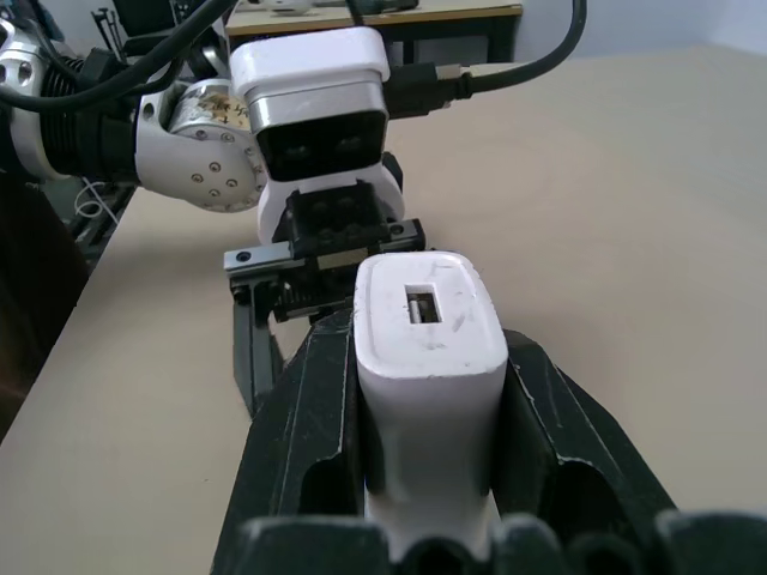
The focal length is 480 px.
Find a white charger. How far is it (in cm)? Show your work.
Pixel: (429, 344)
Edge pixels: (368, 406), (497, 404)
Size in pixels = sqrt((497 - 368)^2 + (406 - 404)^2) = 129 px
Actual size: about 1.9 cm
Distance from the camera = focal length * actual size / size in pixels = 480 * 1.9 / 129 = 7.1 cm
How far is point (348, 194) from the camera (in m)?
0.18
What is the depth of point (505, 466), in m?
0.07
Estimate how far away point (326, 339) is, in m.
0.08
